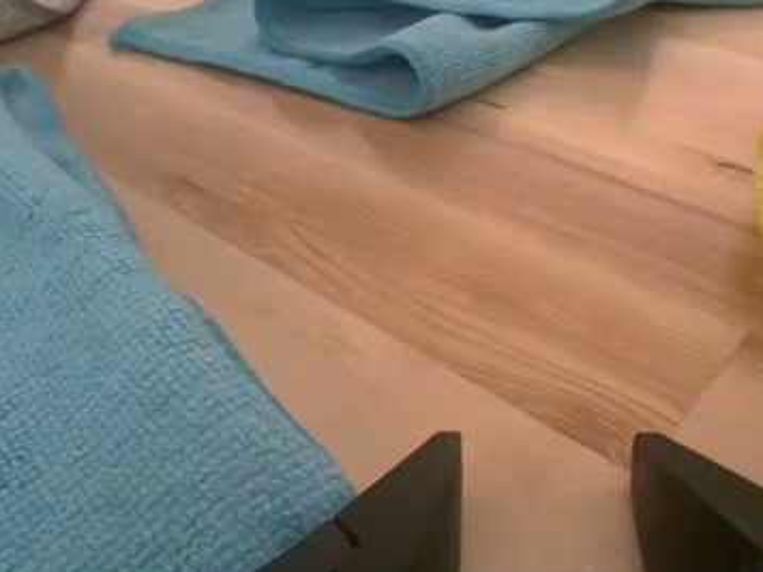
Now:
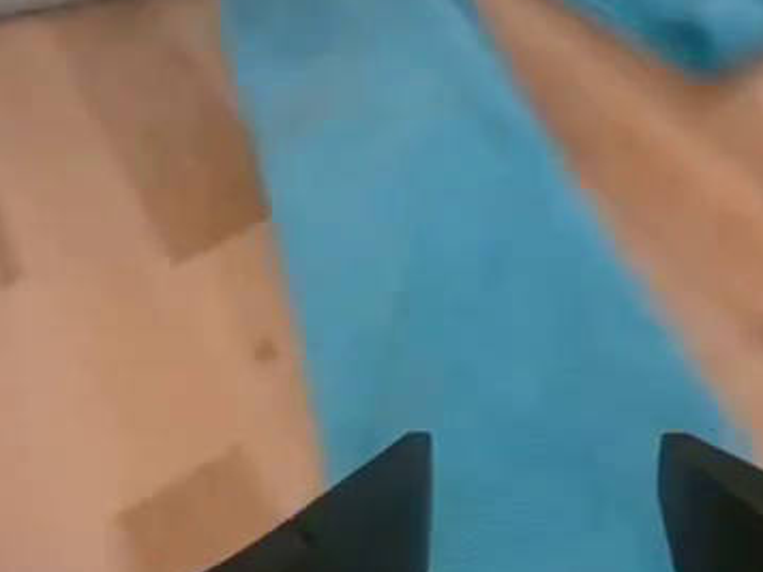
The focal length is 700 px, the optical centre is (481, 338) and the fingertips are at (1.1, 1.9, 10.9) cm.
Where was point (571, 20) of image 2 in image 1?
[248, 90]
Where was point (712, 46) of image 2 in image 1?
[423, 75]
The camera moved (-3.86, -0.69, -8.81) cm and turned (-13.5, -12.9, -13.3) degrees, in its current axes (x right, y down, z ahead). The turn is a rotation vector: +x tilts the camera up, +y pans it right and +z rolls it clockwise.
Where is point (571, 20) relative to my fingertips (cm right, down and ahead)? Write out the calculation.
In image 1: (248, 90)
Lens distortion: small
Corrected for the turn = (248, 90) rotated by (13.5, 12.9, 13.3) degrees = (482, -135)
Parallax in y = -135 - 20 = -155 px
Pixels from centre = -135 - 338 = -473 px
Depth = (focal length * move down - pixels from centre * move ahead) / parallax = (700 * (-0.69) - (-473) * (-8.81)) / (-155) = (-483 - 4167.13) / (-155) = -4650.13 / (-155) = 30.0 cm
Right of the camera = (x - centre x) * depth / focal length = (571 - 481) * 30.0 / 700 = 3.9 cm
Down from the camera = (y - centre y) * depth / focal length = (20 - 338) * 30.0 / 700 = -13.6 cm
From the fingertips = (right, down, depth) - fingertips = (3.9, -13.6, 30.0) - (1.1, 1.9, 10.9) = (2.8, -15.5, 19.1) cm
Would the fingertips close on that exact spot? no
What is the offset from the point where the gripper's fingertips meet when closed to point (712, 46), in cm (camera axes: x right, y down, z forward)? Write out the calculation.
In image 1: (423, 75)
Lens distortion: small
Corrected for the turn = (423, 75) rotated by (13.5, 12.9, 13.3) degrees = (677, -130)
Parallax in y = -130 - 46 = -176 px
Pixels from centre = -130 - 338 = -468 px
Depth = (focal length * move down - pixels from centre * move ahead) / parallax = (700 * (-0.69) - (-468) * (-8.81)) / (-176) = (-483 - 4123.08) / (-176) = -4606.08 / (-176) = 26.2 cm
Right of the camera = (x - centre x) * depth / focal length = (712 - 481) * 26.2 / 700 = 8.6 cm
Down from the camera = (y - centre y) * depth / focal length = (46 - 338) * 26.2 / 700 = -10.9 cm
From the fingertips = (right, down, depth) - fingertips = (8.6, -10.9, 26.2) - (1.1, 1.9, 10.9) = (7.5, -12.8, 15.3) cm
Would the fingertips close on that exact spot? no
